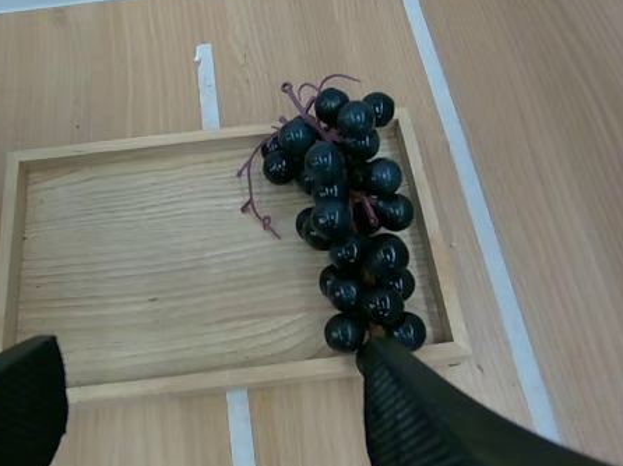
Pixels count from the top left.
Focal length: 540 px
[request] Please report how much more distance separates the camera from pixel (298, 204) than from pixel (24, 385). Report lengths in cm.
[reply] 24.5 cm
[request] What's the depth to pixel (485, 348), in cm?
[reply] 32.0 cm
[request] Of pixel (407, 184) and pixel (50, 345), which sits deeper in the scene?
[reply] Pixel (407, 184)
